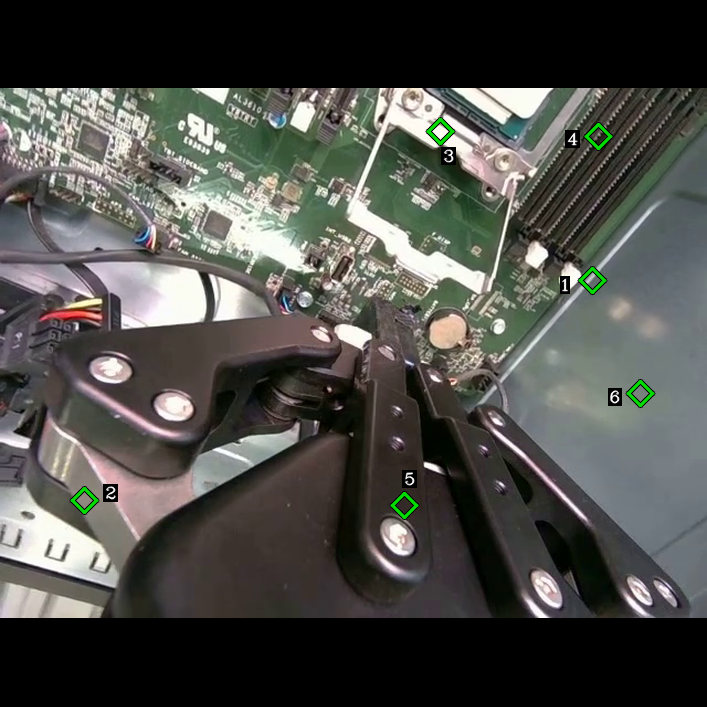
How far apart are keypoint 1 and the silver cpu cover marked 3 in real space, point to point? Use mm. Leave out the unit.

102

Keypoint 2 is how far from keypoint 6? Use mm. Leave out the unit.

175

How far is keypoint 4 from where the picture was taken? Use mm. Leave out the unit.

183

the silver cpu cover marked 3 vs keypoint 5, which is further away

silver cpu cover marked 3

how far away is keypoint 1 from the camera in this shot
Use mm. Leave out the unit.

208

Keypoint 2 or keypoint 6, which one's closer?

keypoint 2

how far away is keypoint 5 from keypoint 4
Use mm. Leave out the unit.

188

